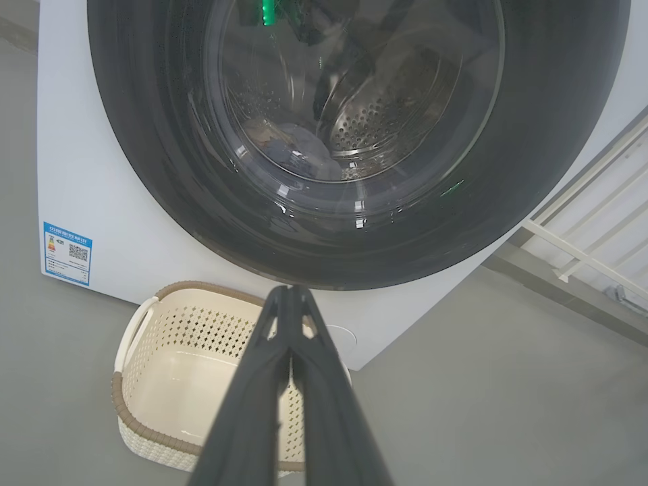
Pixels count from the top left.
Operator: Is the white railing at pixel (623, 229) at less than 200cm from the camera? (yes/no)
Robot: Yes.
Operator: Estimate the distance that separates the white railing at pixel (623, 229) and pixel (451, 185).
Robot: 119.9cm.
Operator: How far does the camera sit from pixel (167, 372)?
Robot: 47.8cm.
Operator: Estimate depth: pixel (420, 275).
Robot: 41.4cm.
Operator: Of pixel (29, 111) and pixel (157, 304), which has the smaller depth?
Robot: Pixel (157, 304).
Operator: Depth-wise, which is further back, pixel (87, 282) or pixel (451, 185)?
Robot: Pixel (87, 282).
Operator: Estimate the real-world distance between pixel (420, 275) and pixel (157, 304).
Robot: 33.3cm.
